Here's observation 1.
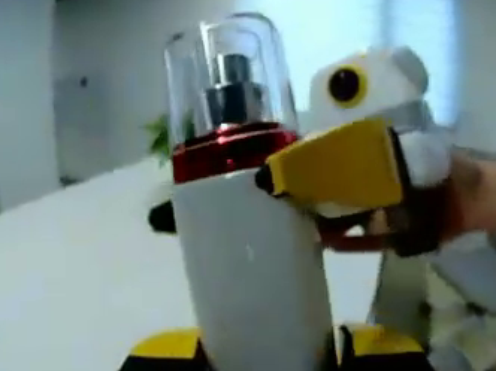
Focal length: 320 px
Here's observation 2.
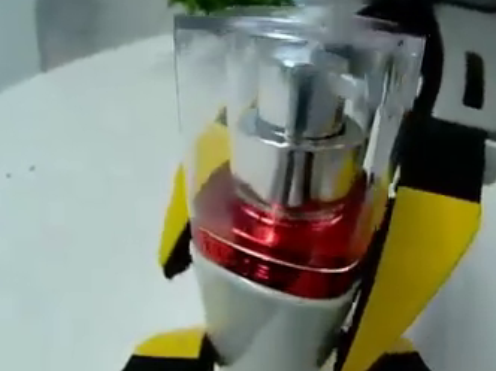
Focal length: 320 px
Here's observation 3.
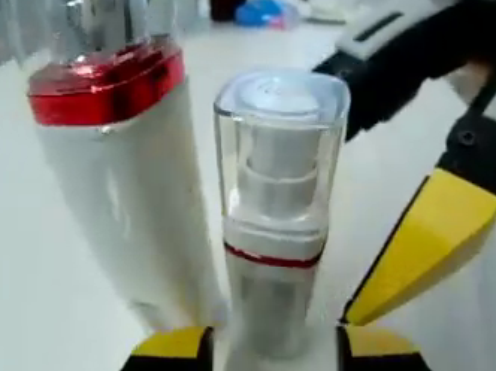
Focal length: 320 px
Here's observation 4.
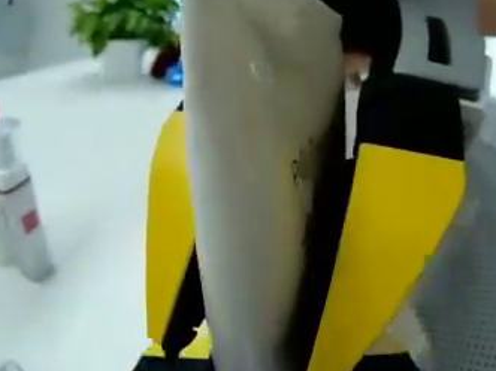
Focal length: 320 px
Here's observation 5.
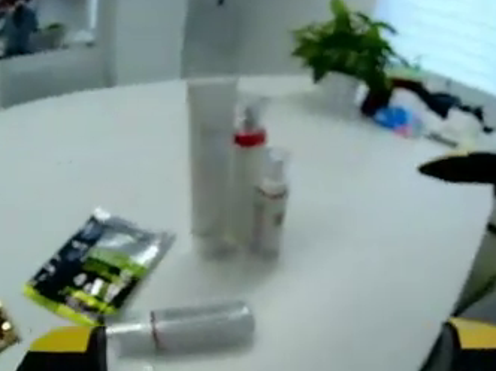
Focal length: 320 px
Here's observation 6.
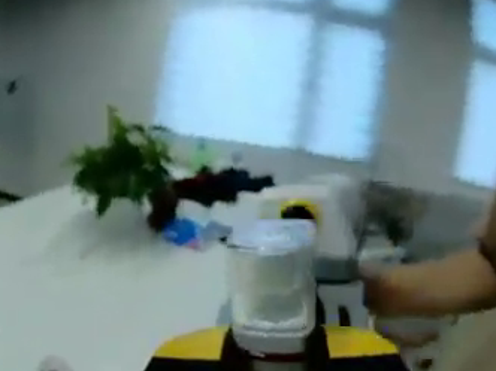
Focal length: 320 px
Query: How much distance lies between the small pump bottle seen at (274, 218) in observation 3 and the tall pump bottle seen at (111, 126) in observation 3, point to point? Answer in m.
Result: 0.044
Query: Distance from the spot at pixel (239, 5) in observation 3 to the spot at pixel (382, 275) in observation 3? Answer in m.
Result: 0.827
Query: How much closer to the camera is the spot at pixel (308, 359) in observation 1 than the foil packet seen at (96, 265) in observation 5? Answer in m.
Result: 0.225
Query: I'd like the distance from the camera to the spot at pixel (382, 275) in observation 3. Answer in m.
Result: 0.080
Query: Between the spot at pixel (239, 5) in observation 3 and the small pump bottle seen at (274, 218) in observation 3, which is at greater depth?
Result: spot at pixel (239, 5) in observation 3
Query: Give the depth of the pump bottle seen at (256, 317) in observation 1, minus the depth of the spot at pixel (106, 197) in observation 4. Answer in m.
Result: -0.246
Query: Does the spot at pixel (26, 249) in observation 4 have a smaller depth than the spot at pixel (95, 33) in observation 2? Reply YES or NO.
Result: YES
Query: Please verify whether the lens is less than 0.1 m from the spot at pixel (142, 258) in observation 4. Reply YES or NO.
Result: NO
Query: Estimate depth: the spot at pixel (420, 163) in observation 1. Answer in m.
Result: 0.107
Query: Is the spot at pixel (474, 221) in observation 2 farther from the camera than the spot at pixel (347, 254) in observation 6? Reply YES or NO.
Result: NO
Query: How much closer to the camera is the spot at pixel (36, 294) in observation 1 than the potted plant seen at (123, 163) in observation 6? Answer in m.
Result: 0.438
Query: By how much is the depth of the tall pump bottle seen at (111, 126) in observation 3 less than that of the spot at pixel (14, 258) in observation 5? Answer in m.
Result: 0.223
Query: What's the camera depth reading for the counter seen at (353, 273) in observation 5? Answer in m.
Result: 0.339
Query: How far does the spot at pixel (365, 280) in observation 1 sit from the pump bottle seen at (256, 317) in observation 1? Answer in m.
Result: 0.562
